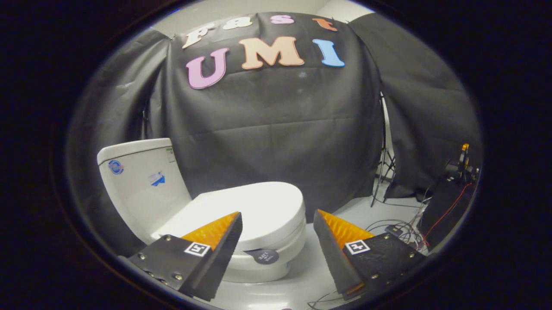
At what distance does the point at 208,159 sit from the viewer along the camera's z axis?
2.467ft

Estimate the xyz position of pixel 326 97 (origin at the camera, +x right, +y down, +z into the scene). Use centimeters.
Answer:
(26.3, -40.3, 68.8)

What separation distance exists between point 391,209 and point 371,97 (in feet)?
2.78

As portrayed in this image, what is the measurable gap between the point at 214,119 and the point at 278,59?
1.805 feet

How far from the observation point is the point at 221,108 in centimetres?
69.4

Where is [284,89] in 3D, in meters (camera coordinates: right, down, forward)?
(0.026, -0.445, 0.682)

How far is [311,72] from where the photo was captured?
0.65 m

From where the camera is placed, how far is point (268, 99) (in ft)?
2.28

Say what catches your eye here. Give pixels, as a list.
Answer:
- tank (138, 181)

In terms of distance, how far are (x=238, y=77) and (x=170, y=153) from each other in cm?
58.7

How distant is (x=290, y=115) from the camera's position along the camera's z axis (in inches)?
28.12

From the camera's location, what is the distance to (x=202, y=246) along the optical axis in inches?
2.62

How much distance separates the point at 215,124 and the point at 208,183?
0.41 meters

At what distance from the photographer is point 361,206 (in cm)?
82.2

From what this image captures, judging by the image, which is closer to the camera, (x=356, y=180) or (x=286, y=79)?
(x=286, y=79)

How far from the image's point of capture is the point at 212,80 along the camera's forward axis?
2.127 ft
